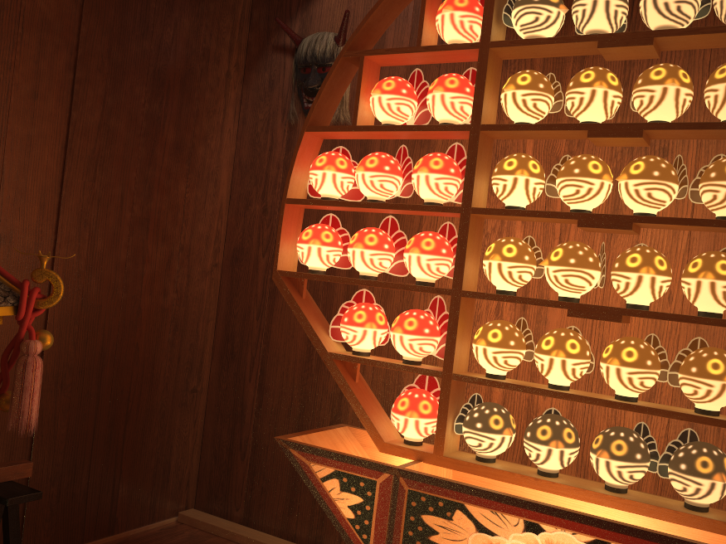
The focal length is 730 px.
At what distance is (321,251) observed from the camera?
2168 mm

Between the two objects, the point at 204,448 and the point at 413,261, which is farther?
the point at 204,448

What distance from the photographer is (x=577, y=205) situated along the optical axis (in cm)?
181

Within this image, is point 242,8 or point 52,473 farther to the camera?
point 242,8

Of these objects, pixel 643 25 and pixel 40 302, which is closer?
pixel 40 302

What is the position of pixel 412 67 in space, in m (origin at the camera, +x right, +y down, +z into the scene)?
(0.19, -0.77, 2.77)

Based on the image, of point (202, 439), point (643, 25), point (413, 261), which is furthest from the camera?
point (202, 439)

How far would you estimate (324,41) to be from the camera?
289 cm

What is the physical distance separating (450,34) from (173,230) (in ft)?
4.71

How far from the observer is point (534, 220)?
1.89 m

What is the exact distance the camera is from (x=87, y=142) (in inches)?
101

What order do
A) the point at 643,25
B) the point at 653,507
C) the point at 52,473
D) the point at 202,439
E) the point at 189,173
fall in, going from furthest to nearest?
the point at 202,439 → the point at 189,173 → the point at 52,473 → the point at 643,25 → the point at 653,507

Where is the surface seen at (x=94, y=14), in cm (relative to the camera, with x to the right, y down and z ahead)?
(-91, -87, 254)

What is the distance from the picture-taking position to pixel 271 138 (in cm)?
310

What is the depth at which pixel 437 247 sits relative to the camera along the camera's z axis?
6.49ft

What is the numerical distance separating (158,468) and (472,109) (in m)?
1.95

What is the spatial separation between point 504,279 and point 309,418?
130 centimetres

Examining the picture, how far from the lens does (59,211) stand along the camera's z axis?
249 centimetres

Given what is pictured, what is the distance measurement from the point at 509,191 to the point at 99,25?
1.58 metres

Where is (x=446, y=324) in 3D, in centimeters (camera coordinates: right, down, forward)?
(23, 15, 204)

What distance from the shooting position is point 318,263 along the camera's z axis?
219 cm

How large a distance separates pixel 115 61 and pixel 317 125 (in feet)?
2.87

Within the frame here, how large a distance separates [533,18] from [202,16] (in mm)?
1575
